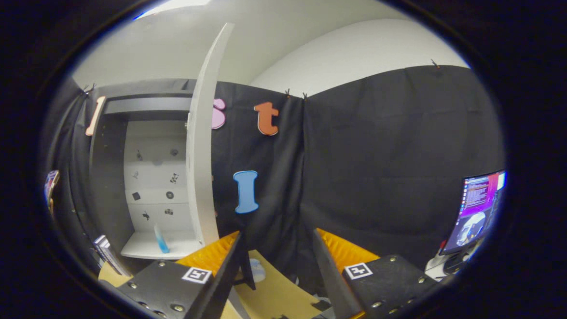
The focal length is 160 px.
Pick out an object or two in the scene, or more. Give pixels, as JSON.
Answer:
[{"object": "monitor", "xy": [479, 210]}, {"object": "cabinet door", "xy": [204, 150]}, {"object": "ceiling light", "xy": [182, 0]}]

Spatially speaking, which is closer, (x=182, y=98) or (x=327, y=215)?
(x=182, y=98)

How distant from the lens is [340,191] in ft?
3.242

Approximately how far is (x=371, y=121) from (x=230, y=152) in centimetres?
95.6

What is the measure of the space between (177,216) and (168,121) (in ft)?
1.820

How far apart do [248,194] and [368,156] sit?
0.851 m

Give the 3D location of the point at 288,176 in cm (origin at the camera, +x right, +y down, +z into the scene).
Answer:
(3.7, 14.6, 119.1)

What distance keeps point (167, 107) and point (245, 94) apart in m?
0.793

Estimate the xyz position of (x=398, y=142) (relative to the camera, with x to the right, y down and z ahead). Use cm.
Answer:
(66.1, -12.6, 73.4)

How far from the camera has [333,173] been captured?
104.9 cm

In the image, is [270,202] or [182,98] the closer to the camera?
[182,98]

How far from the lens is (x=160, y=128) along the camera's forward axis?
1.996ft

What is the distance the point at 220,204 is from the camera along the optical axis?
3.181 feet

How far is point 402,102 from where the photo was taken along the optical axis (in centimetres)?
69.8

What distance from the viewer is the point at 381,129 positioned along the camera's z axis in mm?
817

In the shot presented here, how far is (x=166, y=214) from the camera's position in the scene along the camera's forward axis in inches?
22.22

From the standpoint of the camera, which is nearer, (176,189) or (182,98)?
(182,98)

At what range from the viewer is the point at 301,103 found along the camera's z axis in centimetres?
134.0
